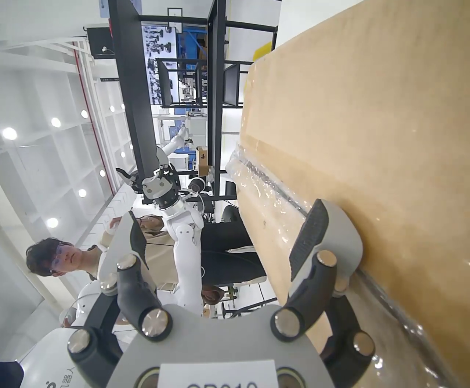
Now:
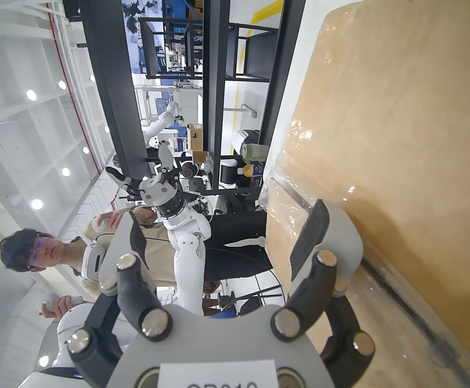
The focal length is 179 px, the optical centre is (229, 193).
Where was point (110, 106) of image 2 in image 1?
[133, 126]
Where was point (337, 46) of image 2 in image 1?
[256, 81]
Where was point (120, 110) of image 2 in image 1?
[140, 130]
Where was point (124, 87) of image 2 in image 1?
[144, 113]
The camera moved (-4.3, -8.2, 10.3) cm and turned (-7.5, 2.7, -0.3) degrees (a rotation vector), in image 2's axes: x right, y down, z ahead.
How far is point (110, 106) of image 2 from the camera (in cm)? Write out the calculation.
Match in image 1: (133, 126)
Lens distortion: too large to triangulate
Estimated depth ≈ 49.9 cm
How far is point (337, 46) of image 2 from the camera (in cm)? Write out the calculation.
Match in image 1: (256, 81)
Lens distortion: too large to triangulate
Estimated depth ≈ 10.5 cm
